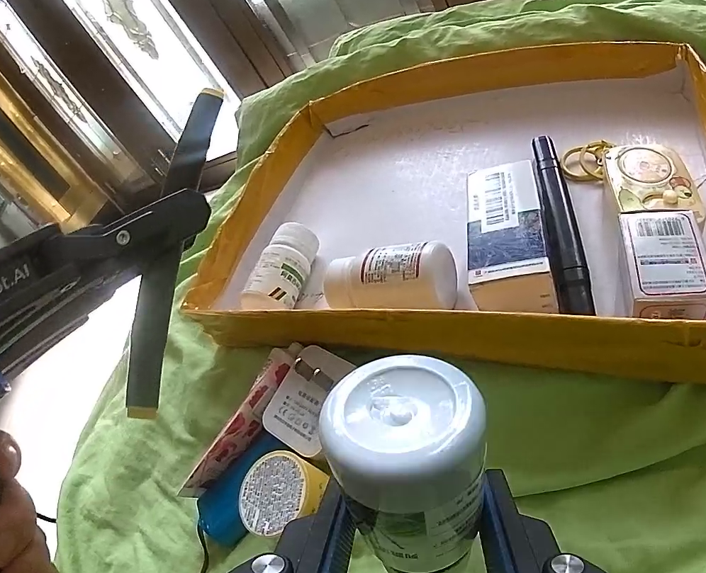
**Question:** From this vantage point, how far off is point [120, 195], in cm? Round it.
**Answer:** Approximately 238 cm.

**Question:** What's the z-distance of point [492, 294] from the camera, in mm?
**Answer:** About 166 mm from the camera.

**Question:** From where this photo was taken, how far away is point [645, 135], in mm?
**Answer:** 212 mm.

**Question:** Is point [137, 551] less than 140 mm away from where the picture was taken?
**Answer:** No

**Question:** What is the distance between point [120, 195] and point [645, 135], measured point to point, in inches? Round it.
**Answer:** About 108 in.

